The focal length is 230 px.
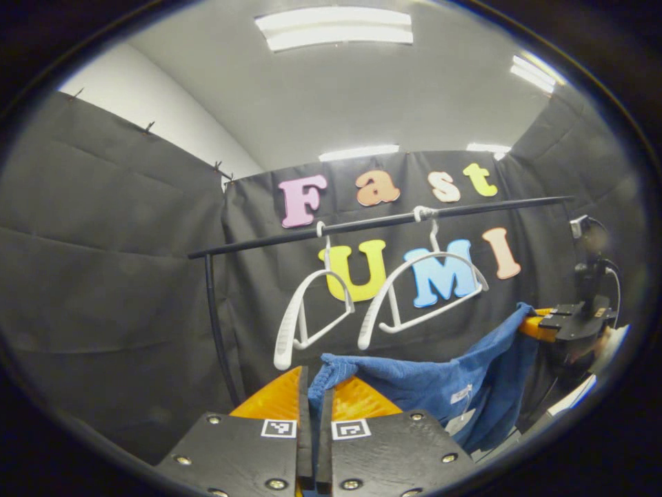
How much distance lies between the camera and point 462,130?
1.982m

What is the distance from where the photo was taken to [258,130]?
210.3 centimetres

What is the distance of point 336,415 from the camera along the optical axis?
0.227ft

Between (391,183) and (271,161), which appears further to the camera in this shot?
(271,161)

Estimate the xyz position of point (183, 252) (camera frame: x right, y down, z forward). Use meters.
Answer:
(-0.682, 0.018, 0.858)

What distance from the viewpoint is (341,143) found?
8.395 ft

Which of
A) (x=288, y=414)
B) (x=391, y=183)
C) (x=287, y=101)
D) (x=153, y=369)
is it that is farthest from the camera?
(x=287, y=101)

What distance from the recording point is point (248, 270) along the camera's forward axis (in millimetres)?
1067

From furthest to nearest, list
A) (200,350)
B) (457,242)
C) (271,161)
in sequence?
1. (271,161)
2. (457,242)
3. (200,350)

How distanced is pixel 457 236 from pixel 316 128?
84.67 inches

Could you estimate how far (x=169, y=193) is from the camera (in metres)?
0.841

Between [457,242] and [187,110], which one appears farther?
[187,110]

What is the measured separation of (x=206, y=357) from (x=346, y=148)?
2.906 meters

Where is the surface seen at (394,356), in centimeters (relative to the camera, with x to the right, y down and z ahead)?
(26.7, 49.2, 77.0)

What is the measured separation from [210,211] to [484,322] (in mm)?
1548

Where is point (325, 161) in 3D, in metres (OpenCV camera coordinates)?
(-0.029, -0.609, 1.274)

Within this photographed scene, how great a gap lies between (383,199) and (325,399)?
1191 mm

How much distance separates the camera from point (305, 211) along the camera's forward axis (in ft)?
3.922

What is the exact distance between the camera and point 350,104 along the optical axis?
1.867 m

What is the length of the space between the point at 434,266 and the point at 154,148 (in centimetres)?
152.9

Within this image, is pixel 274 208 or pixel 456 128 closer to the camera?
pixel 274 208

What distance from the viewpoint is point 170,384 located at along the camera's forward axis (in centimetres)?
54.6

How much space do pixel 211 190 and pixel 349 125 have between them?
1.876 m
